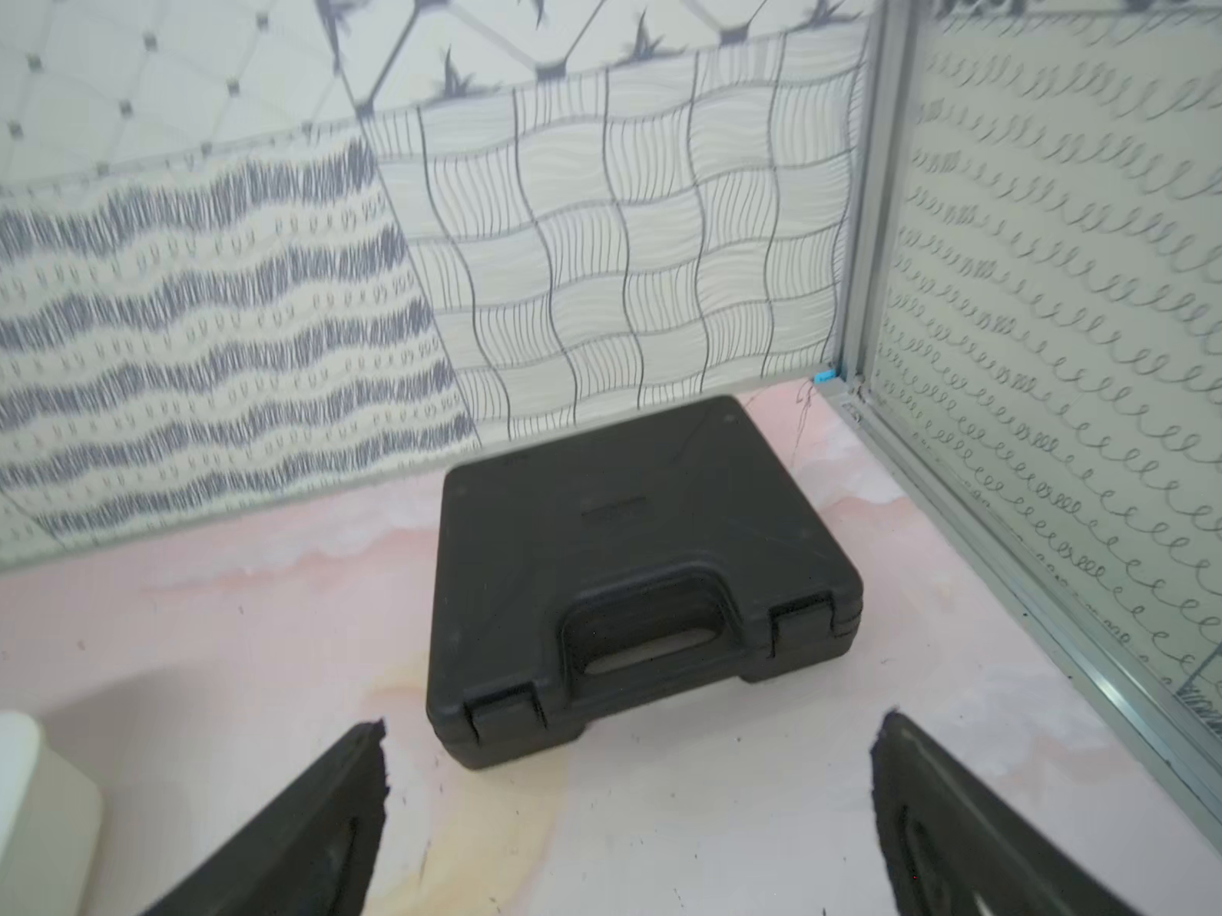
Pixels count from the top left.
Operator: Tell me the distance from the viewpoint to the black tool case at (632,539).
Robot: Approximately 30.9cm.
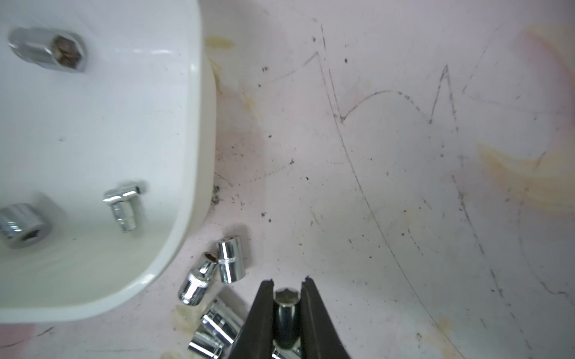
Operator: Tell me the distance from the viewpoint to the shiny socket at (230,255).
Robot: Approximately 13.7cm.
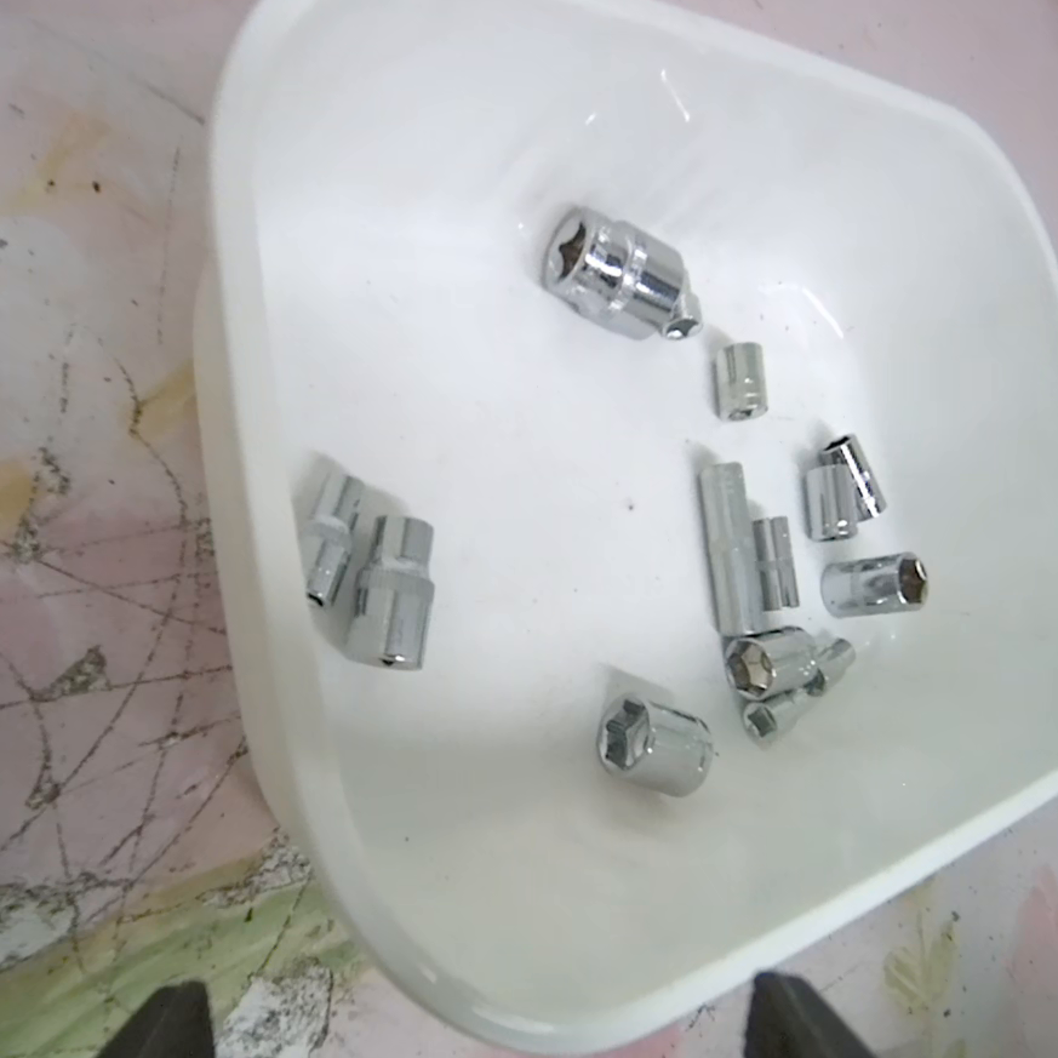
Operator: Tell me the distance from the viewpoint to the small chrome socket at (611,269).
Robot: Approximately 20.7cm.
